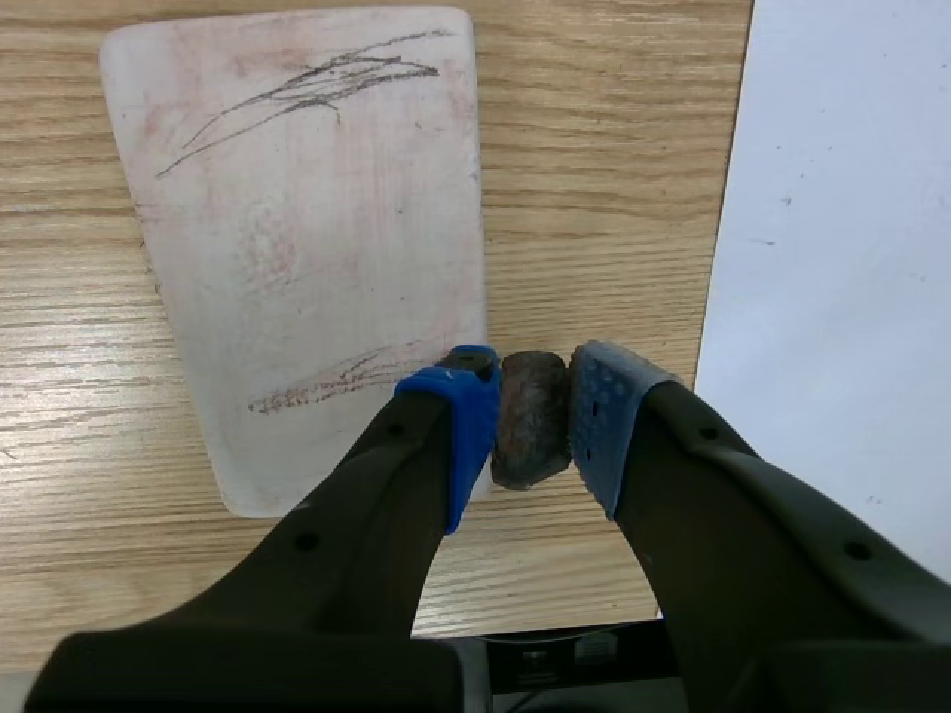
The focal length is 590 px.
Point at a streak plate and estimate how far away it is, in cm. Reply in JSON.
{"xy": [299, 223], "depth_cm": 9.8}
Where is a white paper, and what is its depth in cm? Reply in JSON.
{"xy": [832, 268], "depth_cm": 12.3}
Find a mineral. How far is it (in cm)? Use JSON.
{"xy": [528, 437], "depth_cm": 13.1}
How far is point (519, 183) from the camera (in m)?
0.11
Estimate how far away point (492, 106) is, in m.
0.10
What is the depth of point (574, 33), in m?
0.10
